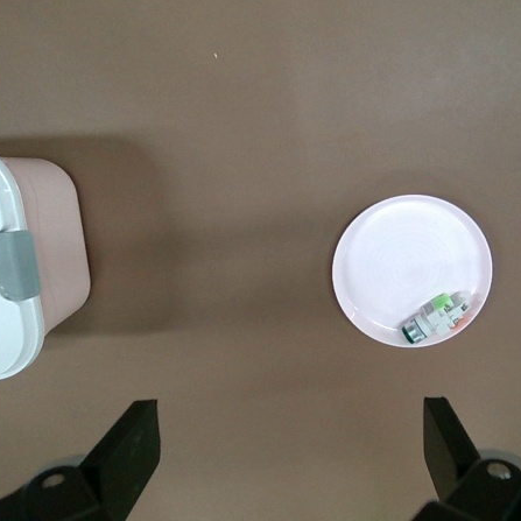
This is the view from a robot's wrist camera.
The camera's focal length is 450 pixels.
The lateral correction needed for the plate at [413, 250] is to the right.
From the viewpoint of this photo, the plate at [413, 250] is 53.7 cm away.
